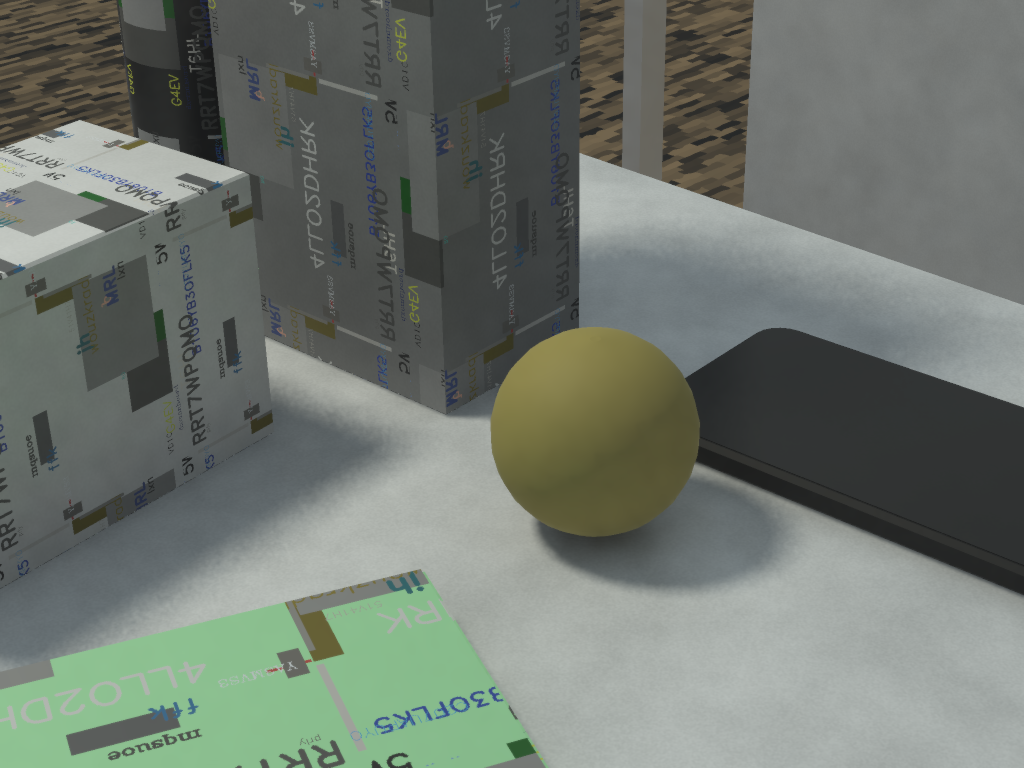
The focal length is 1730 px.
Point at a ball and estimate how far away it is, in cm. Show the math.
Position in the image: (595, 431)
Endpoints: (521, 358), (668, 505)
Span in the image = sqrt((668 - 521)^2 + (505 - 358)^2) = 208 px
Real span ≈ 5.3 cm
Distance from the camera = focal length * real span / span in the image = 1730 * 5.3 / 208 = 44.1 cm
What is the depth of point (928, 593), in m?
0.430
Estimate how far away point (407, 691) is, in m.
0.379
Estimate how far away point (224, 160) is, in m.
0.536
